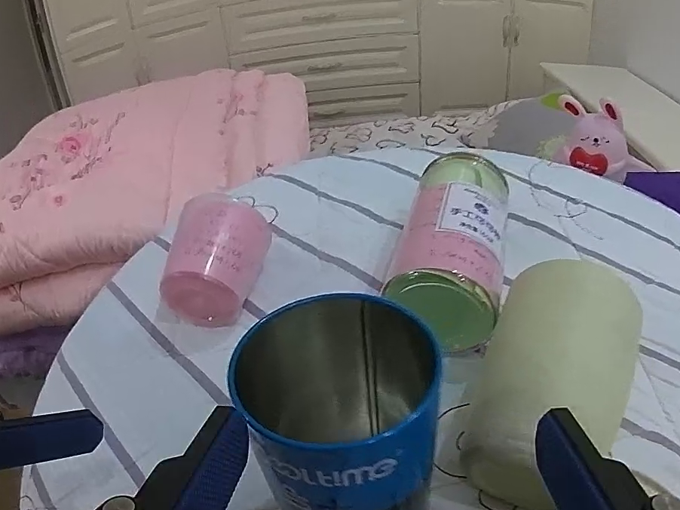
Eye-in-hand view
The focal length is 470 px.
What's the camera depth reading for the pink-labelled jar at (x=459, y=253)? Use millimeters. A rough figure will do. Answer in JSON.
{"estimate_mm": 246}
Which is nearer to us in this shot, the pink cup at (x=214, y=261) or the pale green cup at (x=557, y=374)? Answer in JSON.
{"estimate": "pale green cup"}
